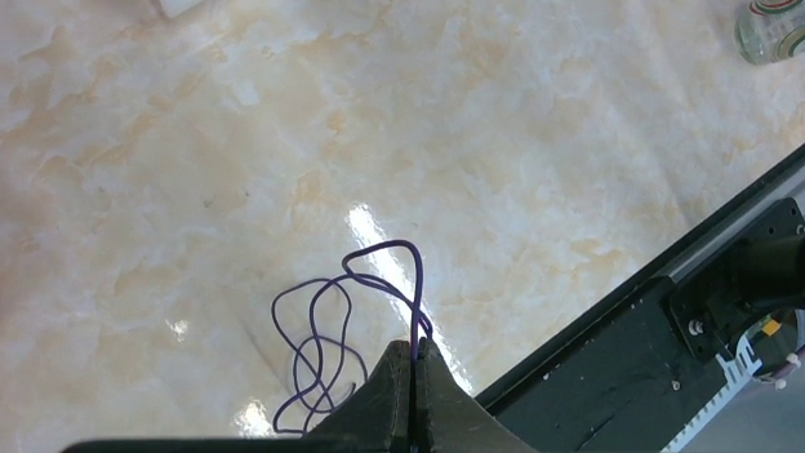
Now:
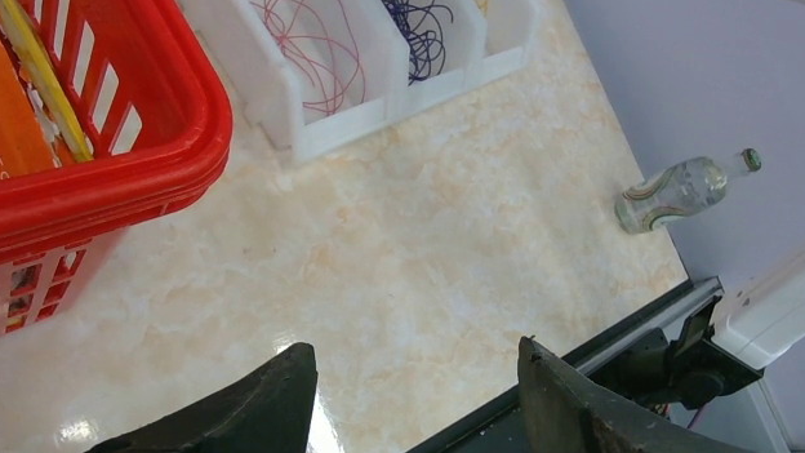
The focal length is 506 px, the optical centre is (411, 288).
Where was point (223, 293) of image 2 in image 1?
[188, 267]
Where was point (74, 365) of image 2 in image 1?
[20, 394]
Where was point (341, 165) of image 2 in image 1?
[324, 49]
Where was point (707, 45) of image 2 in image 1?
out of view
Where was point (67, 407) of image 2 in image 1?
[26, 442]
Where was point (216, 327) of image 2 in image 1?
[187, 312]
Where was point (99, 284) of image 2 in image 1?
[25, 288]
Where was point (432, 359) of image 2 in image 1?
[477, 297]
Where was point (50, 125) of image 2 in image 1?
out of view
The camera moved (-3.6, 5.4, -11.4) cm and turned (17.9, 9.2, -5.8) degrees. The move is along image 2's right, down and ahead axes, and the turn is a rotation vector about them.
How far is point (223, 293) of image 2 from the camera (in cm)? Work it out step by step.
Same point in image 1: (188, 267)
Lens distortion: small
Without the rotation = (188, 267) rotated by (-17.9, -9.2, 5.8) degrees = (68, 404)
Parallax in x = 68 − 223 = -155 px
Pixels from centre = 68 − 411 = -343 px
Depth = (focal length × move right − pixels from centre × move ahead) ÷ parallax = (506 × (-3.6) − (-343) × (-11.4)) ÷ (-155) = (-1821.6 − 3910.2) ÷ (-155) = -5731.8 ÷ (-155) = 37.0 cm
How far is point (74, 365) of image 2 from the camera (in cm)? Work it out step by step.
Same point in image 1: (20, 394)
Lens distortion: small
Without the rotation = (20, 394) rotated by (-17.9, -9.2, 5.8) degrees = (-216, 553)
Parallax in x = -216 − 74 = -290 px
Pixels from centre = -216 − 411 = -627 px
Depth = (focal length × move right − pixels from centre × move ahead) ÷ parallax = (506 × (-3.6) − (-627) × (-11.4)) ÷ (-290) = (-1821.6 − 7147.8) ÷ (-290) = -8969.4 ÷ (-290) = 30.9 cm
